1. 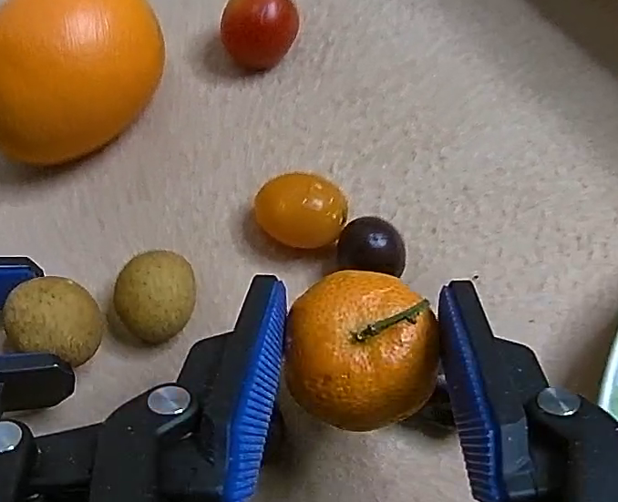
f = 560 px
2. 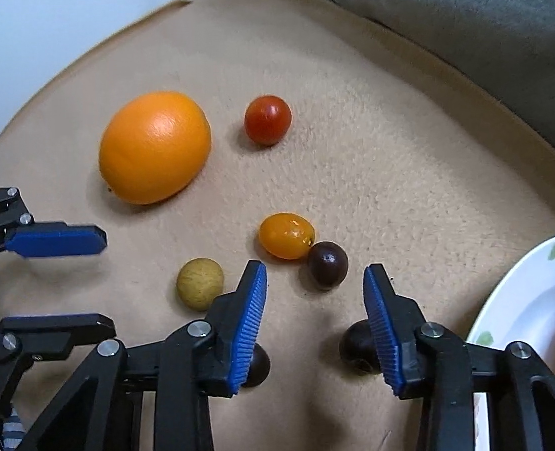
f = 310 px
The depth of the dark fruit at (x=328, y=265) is 14 centimeters.
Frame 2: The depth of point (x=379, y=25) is 21 centimeters.
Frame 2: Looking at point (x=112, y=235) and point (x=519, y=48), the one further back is point (x=112, y=235).
